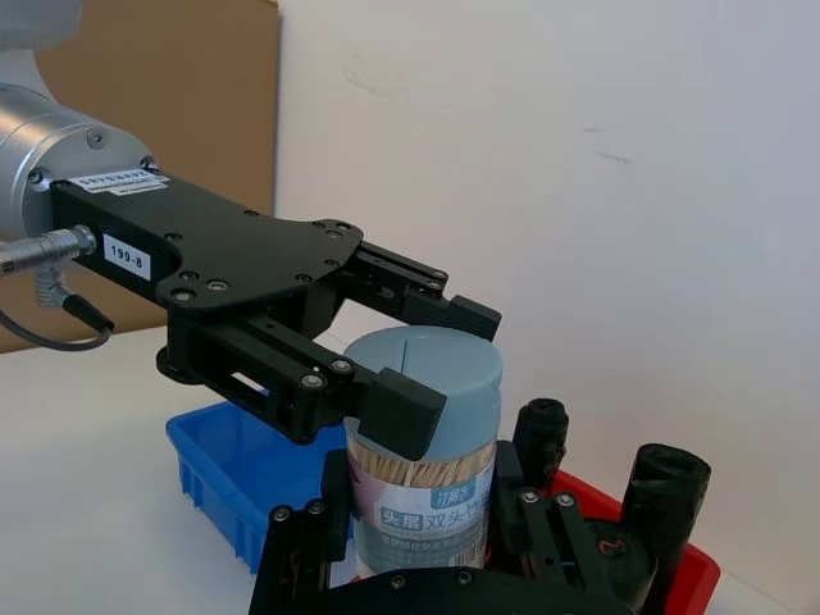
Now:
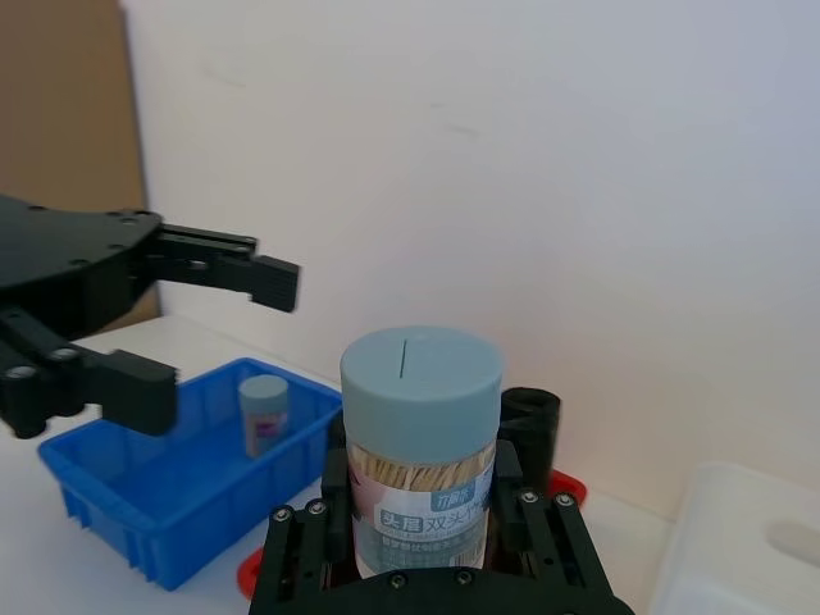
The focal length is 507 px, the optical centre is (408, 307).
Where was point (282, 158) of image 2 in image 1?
[414, 167]
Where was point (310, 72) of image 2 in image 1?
[456, 84]
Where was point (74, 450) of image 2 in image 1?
[196, 430]
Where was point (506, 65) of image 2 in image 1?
[679, 91]
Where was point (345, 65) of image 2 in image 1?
[494, 80]
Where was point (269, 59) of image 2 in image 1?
[415, 69]
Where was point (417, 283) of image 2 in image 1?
[540, 310]
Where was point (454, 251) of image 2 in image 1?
[587, 282]
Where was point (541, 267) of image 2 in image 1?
[688, 312]
